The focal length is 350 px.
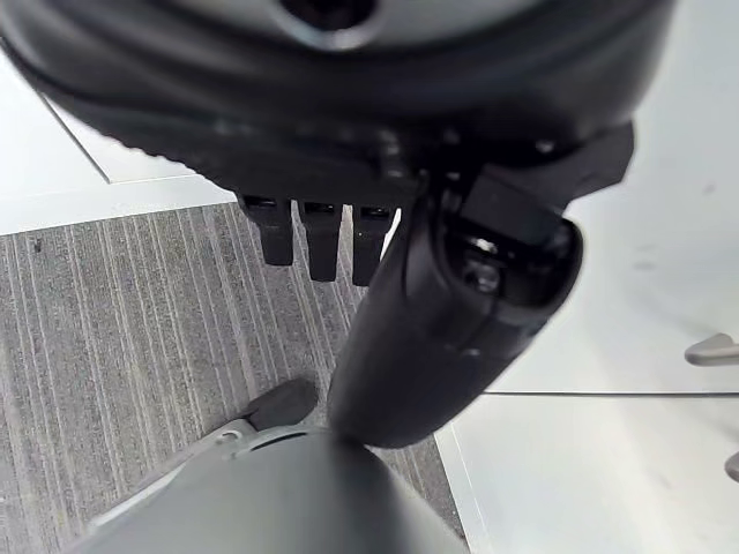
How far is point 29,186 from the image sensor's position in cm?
47.7

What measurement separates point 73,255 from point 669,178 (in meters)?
0.722

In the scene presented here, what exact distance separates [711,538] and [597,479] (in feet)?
0.287

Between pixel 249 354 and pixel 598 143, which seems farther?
pixel 249 354

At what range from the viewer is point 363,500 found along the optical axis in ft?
0.254

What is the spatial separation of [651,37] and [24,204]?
72.6 centimetres

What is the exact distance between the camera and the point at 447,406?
67 millimetres

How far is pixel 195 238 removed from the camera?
586 mm

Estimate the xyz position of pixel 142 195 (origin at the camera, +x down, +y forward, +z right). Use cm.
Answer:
(-14.8, 55.9, -38.3)

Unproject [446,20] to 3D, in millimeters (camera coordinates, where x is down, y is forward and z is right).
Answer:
(-33, 43, 8)

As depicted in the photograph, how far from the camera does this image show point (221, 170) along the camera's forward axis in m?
0.067

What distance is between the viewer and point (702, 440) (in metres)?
0.203

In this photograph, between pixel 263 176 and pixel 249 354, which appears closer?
pixel 263 176

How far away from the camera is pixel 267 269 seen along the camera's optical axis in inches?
23.59

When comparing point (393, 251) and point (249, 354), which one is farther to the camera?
point (249, 354)

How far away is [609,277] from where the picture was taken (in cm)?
23.2

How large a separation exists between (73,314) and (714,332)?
72.3 cm
